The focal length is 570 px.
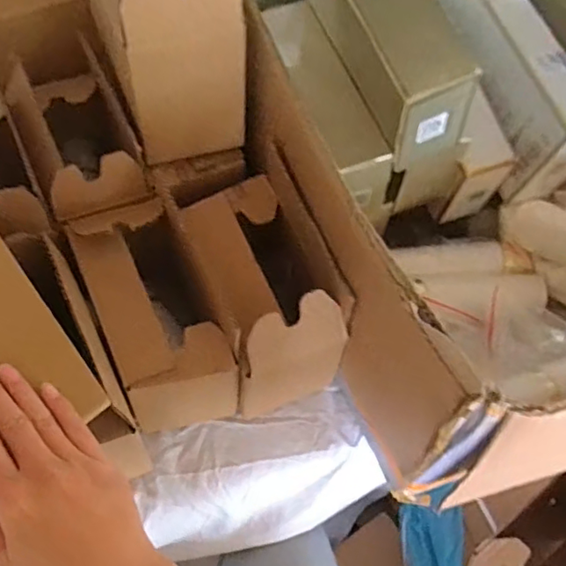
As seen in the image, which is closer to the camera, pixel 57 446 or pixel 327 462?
pixel 57 446

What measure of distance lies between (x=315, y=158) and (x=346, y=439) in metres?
0.265

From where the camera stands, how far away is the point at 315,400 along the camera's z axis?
0.568m

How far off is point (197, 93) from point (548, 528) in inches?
26.37

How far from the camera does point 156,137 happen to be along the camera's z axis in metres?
0.529

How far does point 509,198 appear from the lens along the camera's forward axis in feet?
1.870

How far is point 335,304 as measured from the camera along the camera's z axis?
45.8 centimetres

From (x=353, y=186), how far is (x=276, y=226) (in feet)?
0.272

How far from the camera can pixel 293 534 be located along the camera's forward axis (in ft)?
1.933

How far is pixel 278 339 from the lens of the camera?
1.474ft

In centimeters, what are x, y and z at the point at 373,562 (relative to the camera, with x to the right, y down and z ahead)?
(15.8, 48.6, 93.6)

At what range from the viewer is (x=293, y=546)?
585 millimetres

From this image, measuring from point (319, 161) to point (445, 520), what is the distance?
1.698ft

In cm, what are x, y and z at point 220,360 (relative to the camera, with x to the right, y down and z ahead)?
(-5.2, 6.5, 45.4)

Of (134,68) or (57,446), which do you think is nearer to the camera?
(57,446)

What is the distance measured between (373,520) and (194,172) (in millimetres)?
706

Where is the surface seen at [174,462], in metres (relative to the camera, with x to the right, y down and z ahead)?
(-0.104, 0.173, 0.514)

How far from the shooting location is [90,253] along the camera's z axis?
0.481 metres

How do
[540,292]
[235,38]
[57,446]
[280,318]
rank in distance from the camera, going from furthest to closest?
[540,292] > [235,38] > [280,318] > [57,446]

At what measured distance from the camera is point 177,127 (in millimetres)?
530

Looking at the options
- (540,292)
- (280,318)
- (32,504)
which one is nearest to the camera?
(32,504)

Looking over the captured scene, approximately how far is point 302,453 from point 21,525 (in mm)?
323

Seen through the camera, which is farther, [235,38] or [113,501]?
[235,38]
